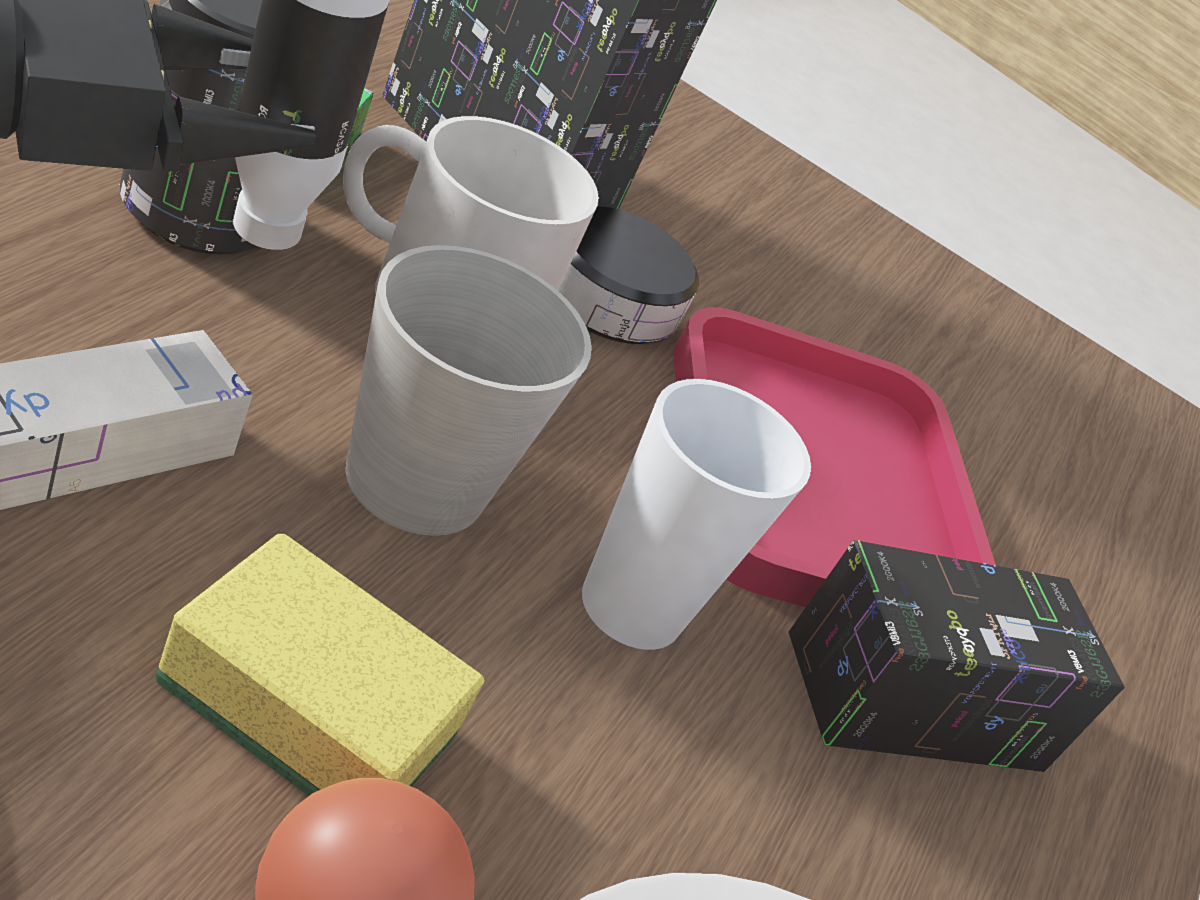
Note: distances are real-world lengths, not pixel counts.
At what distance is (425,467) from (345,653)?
10.4cm

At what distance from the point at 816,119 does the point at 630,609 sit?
2.757 meters

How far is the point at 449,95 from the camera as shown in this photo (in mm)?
844

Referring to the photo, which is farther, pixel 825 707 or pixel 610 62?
pixel 610 62

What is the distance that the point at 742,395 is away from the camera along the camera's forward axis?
1.986 feet

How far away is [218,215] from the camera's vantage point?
0.690 meters

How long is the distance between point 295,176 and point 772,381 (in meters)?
0.316

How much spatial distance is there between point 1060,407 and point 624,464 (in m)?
0.357

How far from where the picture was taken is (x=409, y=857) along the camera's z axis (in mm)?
428

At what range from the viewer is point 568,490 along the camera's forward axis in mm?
684

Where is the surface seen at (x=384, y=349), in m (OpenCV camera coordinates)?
(-0.084, -0.039, 0.572)

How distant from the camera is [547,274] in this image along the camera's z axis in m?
0.706

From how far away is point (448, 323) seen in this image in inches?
25.08

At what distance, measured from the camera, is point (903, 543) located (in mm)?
751

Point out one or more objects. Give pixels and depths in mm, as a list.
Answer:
- can [629, 278]: 776 mm
- cup [445, 415]: 570 mm

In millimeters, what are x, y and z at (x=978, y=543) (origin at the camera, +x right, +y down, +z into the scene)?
(193, 48, 746)

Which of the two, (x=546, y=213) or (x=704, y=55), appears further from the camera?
(x=704, y=55)

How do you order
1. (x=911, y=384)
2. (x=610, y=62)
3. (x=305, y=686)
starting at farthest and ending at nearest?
(x=911, y=384)
(x=610, y=62)
(x=305, y=686)
